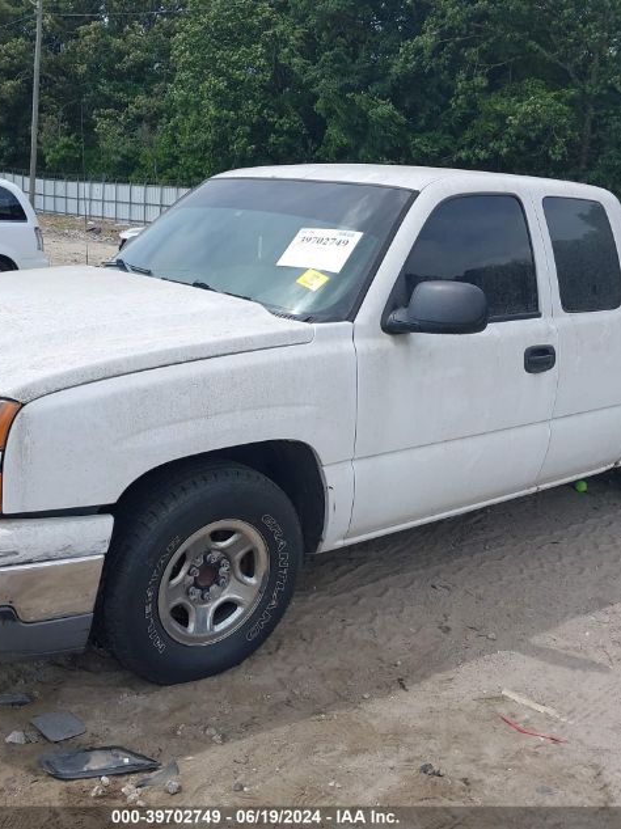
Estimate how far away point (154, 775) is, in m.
3.072
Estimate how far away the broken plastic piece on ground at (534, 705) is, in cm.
368.8
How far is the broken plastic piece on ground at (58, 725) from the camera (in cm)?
329.9
